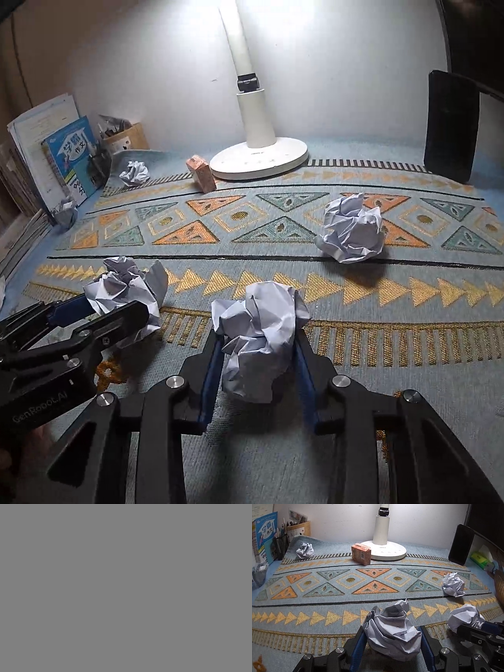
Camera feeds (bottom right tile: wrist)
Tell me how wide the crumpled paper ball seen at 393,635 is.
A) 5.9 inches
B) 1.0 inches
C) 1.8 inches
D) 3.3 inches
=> C) 1.8 inches
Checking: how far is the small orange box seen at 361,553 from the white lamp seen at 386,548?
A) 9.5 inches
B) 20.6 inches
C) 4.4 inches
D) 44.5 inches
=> C) 4.4 inches
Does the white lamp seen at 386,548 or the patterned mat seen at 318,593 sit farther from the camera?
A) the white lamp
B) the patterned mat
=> A) the white lamp
